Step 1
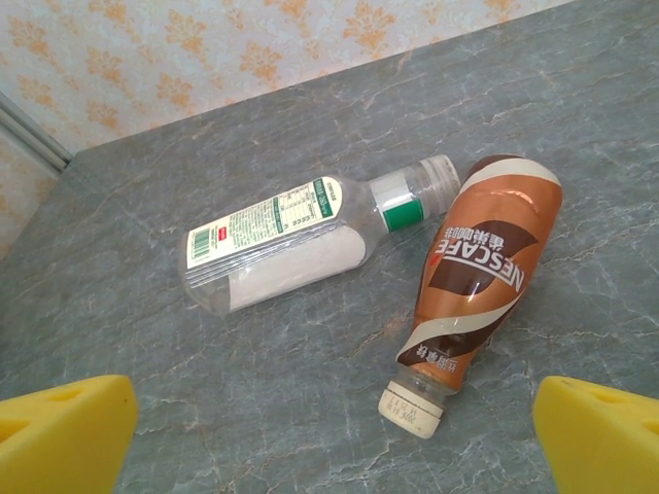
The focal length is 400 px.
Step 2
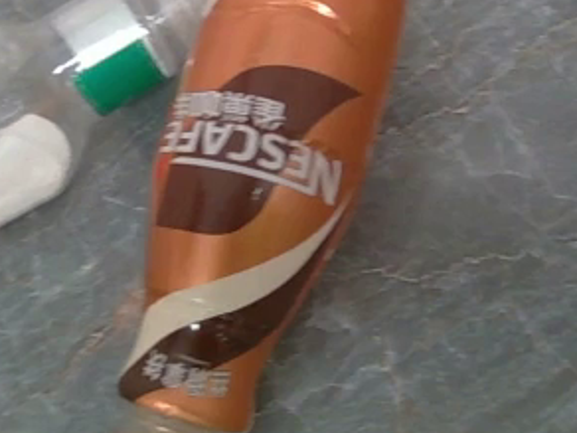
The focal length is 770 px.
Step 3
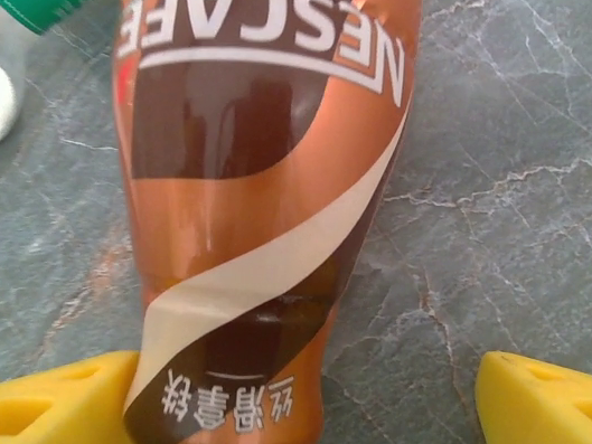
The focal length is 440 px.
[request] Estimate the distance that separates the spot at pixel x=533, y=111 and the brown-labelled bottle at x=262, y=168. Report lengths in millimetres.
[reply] 78 mm
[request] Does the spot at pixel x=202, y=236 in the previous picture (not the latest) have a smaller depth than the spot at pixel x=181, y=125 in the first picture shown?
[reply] Yes
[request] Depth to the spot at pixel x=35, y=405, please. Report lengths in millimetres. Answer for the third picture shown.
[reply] 73 mm
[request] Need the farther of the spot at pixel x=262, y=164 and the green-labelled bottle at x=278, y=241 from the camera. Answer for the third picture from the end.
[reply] The spot at pixel x=262, y=164
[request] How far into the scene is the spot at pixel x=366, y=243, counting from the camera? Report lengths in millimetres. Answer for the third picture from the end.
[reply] 287 mm
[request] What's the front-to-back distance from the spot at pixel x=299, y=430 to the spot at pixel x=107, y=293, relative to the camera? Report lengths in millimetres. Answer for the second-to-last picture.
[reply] 38 mm
